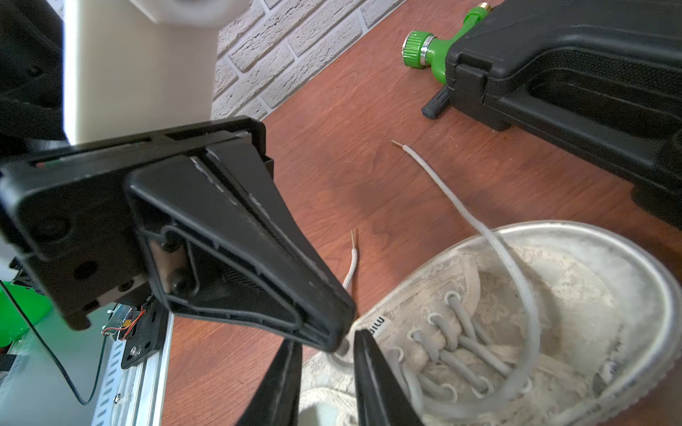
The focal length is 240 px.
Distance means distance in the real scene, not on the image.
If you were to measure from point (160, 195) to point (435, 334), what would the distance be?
0.134 m

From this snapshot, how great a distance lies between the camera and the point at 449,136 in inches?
9.55

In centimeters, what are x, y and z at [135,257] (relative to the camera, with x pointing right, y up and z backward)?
(-7.9, -1.8, -9.8)

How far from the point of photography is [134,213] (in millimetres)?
85

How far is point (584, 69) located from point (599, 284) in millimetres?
140

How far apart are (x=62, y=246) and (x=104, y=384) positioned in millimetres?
396

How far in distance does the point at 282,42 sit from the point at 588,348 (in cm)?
56.9

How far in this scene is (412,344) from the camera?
121 millimetres

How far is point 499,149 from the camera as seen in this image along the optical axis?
0.209 meters

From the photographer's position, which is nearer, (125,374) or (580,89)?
(580,89)

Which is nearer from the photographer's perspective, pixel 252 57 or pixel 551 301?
pixel 551 301

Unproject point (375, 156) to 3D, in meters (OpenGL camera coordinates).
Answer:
(0.054, 0.058, -0.280)

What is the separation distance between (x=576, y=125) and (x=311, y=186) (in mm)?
243

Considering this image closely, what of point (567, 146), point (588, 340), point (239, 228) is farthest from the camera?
point (567, 146)

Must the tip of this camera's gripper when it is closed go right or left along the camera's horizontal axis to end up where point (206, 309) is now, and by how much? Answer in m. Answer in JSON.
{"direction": "left", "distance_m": 0.050}

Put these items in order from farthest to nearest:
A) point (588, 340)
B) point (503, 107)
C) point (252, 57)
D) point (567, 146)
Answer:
point (252, 57), point (503, 107), point (567, 146), point (588, 340)

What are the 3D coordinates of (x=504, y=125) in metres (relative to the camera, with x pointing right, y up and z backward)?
(0.152, 0.068, -0.207)

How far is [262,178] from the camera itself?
0.316 ft

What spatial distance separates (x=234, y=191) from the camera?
0.288 ft

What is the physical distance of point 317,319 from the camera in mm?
74

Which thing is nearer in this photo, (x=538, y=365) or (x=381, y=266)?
(x=538, y=365)

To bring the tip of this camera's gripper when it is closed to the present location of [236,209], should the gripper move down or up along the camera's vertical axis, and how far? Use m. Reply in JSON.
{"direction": "up", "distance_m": 0.051}

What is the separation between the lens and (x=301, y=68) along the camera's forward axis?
1.717ft

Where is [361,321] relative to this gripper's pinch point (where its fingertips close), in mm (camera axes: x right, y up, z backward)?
(19, -15, -54)

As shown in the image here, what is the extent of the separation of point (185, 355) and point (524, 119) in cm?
40.0

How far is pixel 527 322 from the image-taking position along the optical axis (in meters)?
0.112

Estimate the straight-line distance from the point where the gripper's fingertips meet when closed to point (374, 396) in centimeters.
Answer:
3.3
